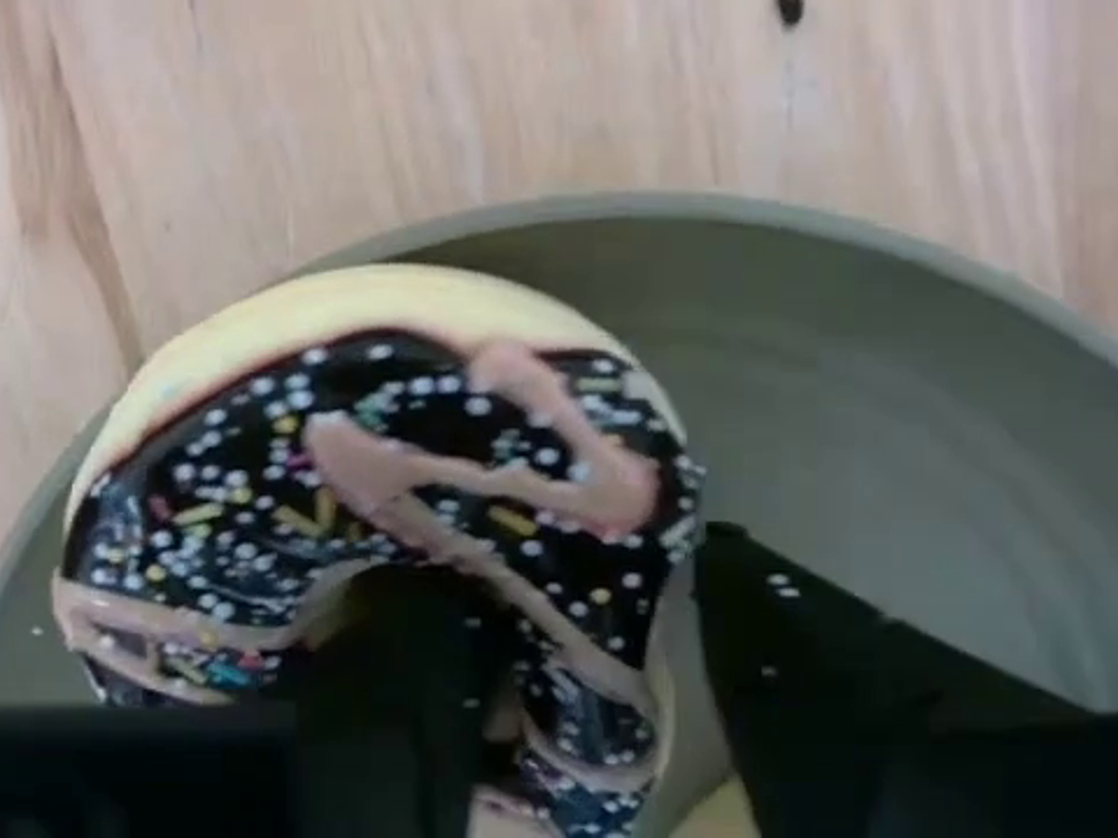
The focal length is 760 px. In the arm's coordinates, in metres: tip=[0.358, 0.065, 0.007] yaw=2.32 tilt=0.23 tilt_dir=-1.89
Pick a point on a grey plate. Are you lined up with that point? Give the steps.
Grey plate: at (942, 441)
Going straight down, the gripper lands at: (594, 550)
Gap right in the picture ~ 0.048 m
Gap up in the picture ~ 0.017 m
Picture right, in the arm's axes = (cos(yaw), sin(yaw)) = (cos(2.32), sin(2.32)) = (-0.681, 0.732)
Picture up, in the arm's axes = (-sin(yaw), cos(yaw)) = (-0.732, -0.681)
Move = gap right * picture right + gap up * picture up = 0.048 * (-0.681, 0.732) + 0.017 * (-0.732, -0.681) = (-0.045, 0.024) m
New position = tip + move = (0.358, 0.065) + (-0.045, 0.024) = (0.313, 0.089) m
Distance to move = sqrt((-0.045)**2 + 0.024**2) = 0.051 m
Lined up (within 0.02 m)? 0.051 >= 0.02, so no
